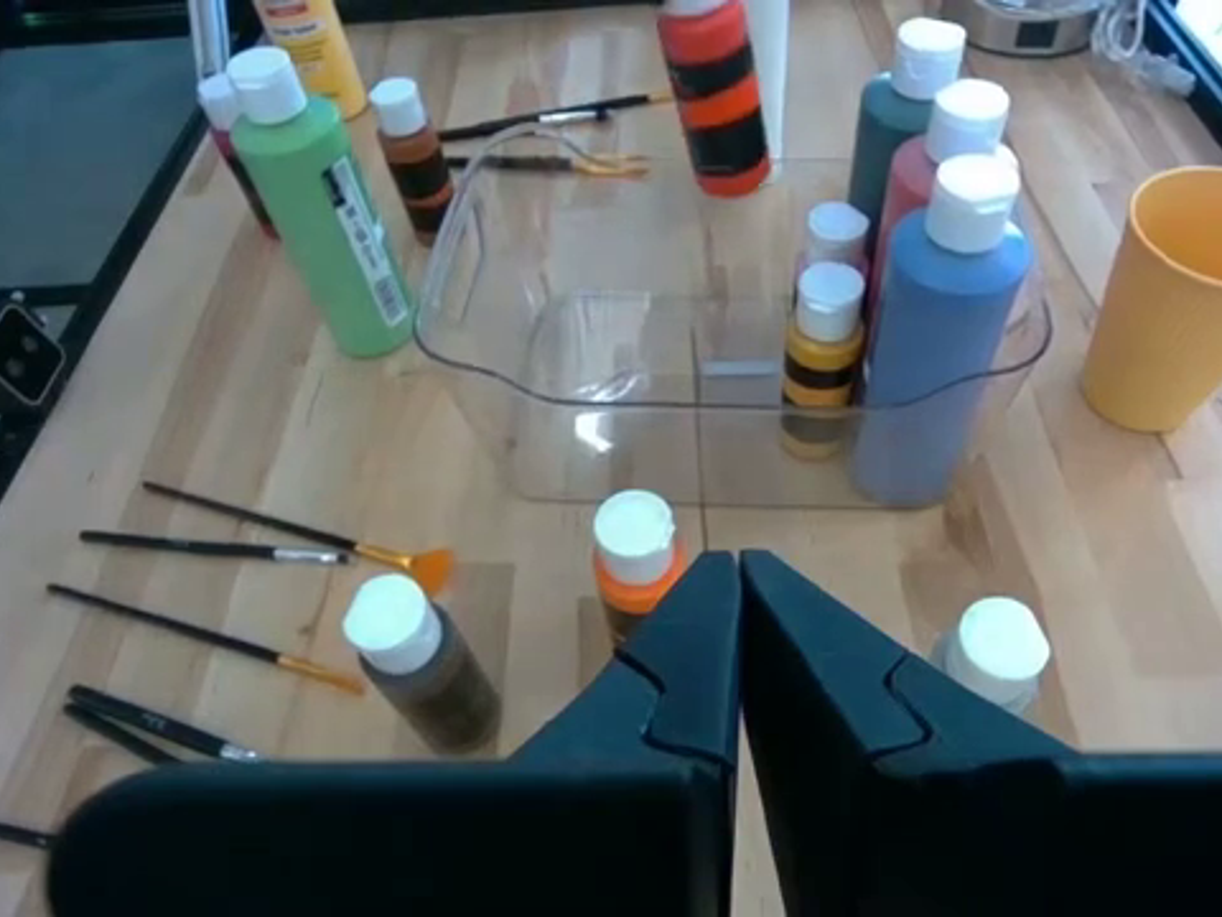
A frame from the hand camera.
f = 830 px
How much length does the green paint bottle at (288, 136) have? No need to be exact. Based on the photo, the length of the green paint bottle at (288, 136) is estimated at 0.16 metres.
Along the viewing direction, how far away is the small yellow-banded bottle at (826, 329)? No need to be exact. In this image, the depth of the small yellow-banded bottle at (826, 329) is roughly 0.35 metres.
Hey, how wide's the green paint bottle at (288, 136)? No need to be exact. For the green paint bottle at (288, 136), the width is 0.05 metres.
